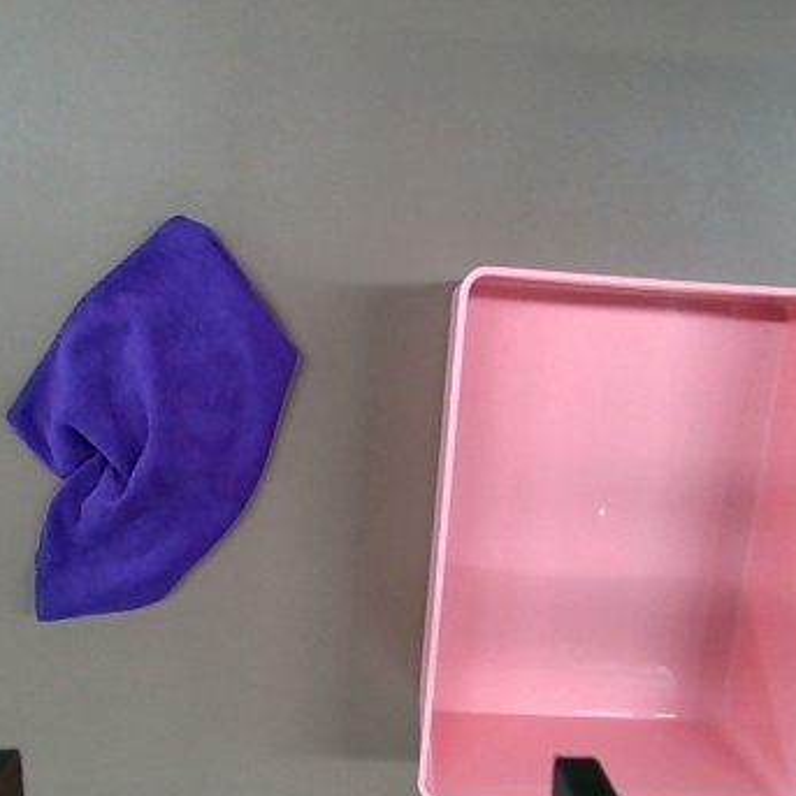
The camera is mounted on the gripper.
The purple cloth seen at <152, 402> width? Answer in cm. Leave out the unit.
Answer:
15.8
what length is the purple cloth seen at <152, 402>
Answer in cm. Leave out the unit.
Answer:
26.3
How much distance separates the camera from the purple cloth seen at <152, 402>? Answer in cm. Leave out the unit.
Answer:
56.4
